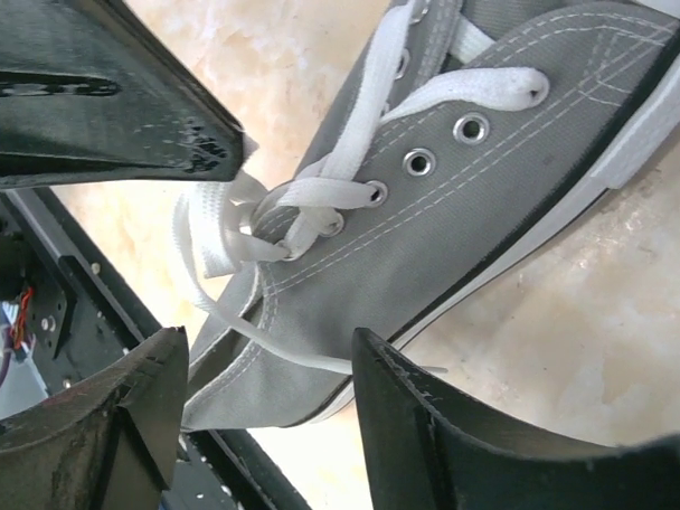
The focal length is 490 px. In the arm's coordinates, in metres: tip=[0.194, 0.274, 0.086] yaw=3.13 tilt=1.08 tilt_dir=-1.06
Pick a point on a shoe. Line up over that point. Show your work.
Shoe: at (513, 100)
Spot straight below the gripper: (326, 330)
Offset right in the picture: about 0.066 m
Offset up in the picture: about 0.063 m
Picture right, in the arm's axes = (cos(yaw), sin(yaw)) = (cos(3.13), sin(3.13)) = (-1.000, 0.012)
Picture up, in the arm's axes = (-sin(yaw), cos(yaw)) = (-0.012, -1.000)
Move = offset right * picture right + offset up * picture up = 0.066 * (-1.000, 0.012) + 0.063 * (-0.012, -1.000) = (-0.067, -0.062) m
Goal = tip + move = (0.194, 0.274) + (-0.067, -0.062) = (0.127, 0.212) m
Distance to move = sqrt((-0.067)^2 + (-0.062)^2) = 0.091 m
Lined up already (within 0.02 m)? 0.091 >= 0.02, so no
